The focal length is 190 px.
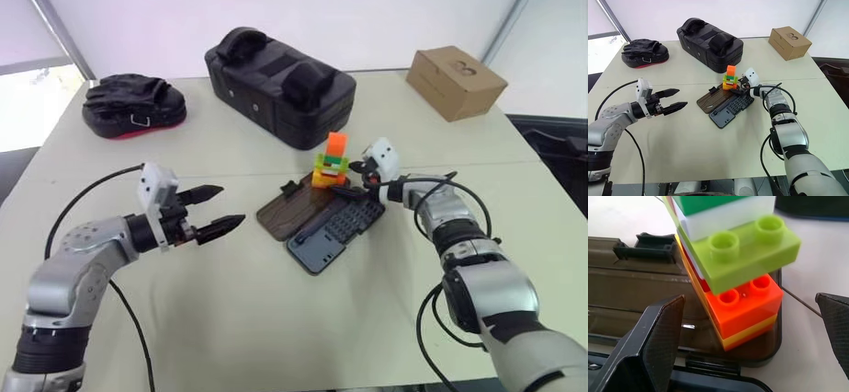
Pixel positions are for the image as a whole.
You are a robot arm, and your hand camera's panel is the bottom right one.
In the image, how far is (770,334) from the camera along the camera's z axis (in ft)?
0.359

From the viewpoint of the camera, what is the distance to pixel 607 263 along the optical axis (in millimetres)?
155

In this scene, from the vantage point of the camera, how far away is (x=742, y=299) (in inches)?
3.36

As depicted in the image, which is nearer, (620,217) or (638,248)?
(638,248)

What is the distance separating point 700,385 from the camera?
94mm

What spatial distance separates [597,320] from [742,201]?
0.370 ft

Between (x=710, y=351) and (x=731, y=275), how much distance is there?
2.35 inches

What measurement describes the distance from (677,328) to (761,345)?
0.047 meters

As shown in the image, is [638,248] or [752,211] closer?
[752,211]

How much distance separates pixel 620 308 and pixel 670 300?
5.7 cm

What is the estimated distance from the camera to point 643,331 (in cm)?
6.4

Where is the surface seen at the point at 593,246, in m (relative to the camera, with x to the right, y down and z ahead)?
(-0.103, -0.039, 0.158)

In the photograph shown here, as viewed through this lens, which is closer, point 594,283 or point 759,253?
point 759,253

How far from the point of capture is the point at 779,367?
10.1 cm

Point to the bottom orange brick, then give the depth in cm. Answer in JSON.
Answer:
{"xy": [747, 302], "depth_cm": 8.4}

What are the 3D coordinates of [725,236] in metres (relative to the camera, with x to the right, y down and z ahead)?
(0.002, -0.019, 0.063)

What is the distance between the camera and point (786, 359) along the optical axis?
0.335 feet

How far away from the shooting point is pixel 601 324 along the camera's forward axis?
0.120 m
